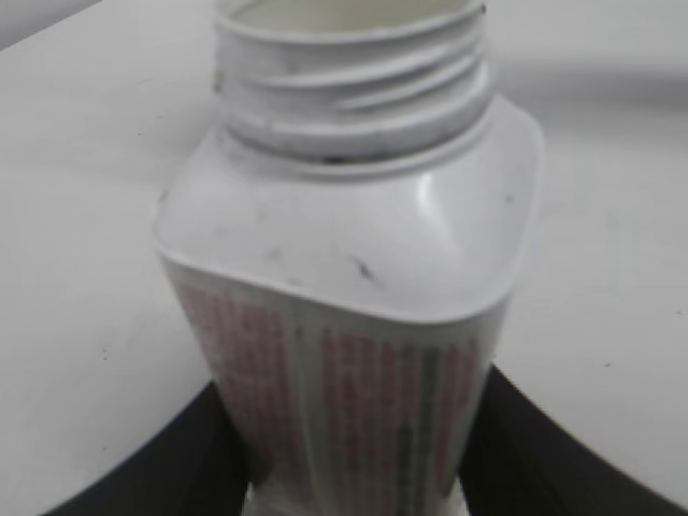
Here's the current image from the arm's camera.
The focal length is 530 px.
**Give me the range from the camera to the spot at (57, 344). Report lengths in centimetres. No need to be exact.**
Depth: 18 cm.

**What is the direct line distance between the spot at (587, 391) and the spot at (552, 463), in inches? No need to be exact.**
Best guess: 4 in.

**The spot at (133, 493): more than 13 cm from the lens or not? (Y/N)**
N.

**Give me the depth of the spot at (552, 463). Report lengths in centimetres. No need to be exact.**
Roughly 8 cm from the viewpoint.

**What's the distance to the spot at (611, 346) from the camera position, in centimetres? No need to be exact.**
About 18 cm from the camera.

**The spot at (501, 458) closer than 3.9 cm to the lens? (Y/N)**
N.

